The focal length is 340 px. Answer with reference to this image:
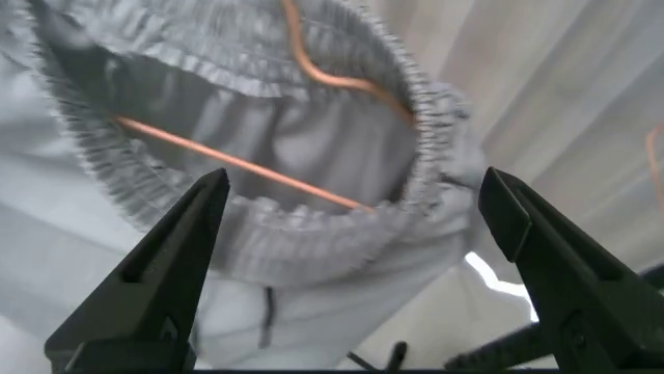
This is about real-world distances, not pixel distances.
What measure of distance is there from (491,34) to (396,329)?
93.4 centimetres

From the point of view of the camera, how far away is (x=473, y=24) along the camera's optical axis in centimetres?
82.1

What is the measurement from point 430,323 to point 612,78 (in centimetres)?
89.0

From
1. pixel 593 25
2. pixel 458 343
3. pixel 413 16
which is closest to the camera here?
pixel 593 25

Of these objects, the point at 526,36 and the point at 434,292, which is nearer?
the point at 526,36

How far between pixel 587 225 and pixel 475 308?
0.478m

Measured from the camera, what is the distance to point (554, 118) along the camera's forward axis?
34.28 inches

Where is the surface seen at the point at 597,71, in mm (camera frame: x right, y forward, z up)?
(618, 761, 269)

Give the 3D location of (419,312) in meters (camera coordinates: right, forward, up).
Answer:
(0.325, 1.198, -0.444)

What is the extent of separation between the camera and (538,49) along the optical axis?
0.789 m

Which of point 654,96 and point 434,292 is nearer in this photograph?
point 654,96

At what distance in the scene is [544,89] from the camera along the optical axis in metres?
0.841

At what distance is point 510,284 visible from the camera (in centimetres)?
133.9

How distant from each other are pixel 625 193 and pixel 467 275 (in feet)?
1.976

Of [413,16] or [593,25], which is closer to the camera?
[593,25]

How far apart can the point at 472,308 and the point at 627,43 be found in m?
0.937

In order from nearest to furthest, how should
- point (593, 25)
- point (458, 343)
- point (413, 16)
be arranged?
point (593, 25)
point (413, 16)
point (458, 343)

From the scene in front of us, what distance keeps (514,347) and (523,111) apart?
2.148 ft

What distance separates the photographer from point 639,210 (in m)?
0.905

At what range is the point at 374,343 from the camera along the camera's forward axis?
1097 millimetres

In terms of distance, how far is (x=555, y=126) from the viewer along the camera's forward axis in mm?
881

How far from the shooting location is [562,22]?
2.413ft

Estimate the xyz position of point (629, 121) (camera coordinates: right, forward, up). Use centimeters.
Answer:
(72.3, 79.5, 16.1)
